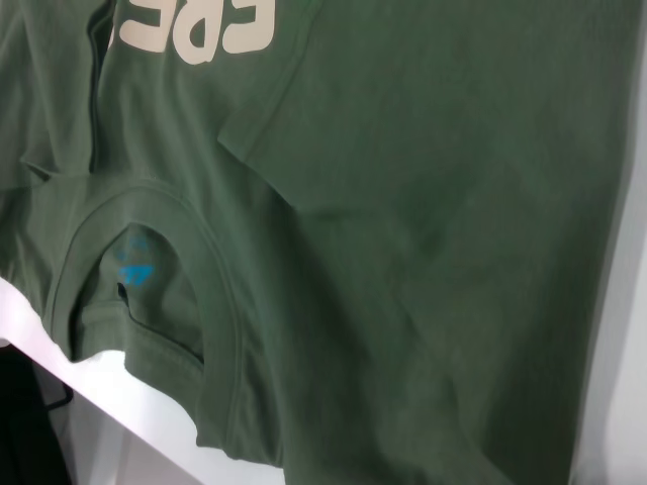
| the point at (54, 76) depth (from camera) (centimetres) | 38.1 |
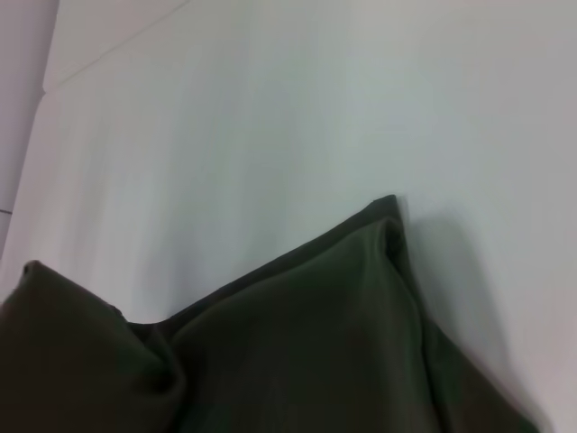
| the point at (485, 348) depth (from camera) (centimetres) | 26.6 |
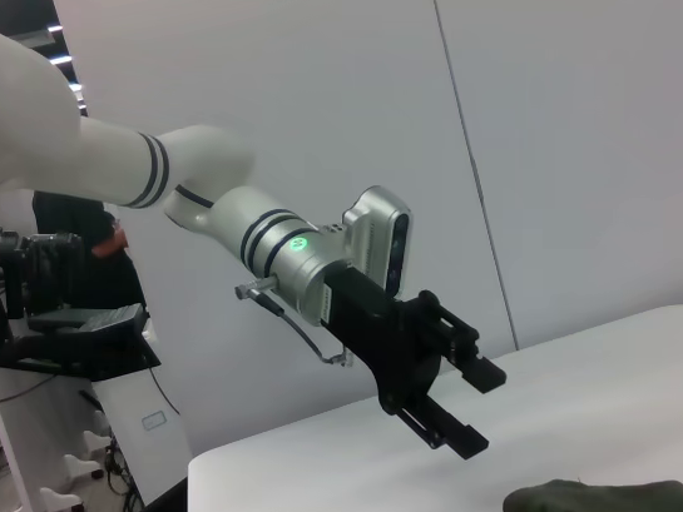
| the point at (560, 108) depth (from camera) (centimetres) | 91.6 |
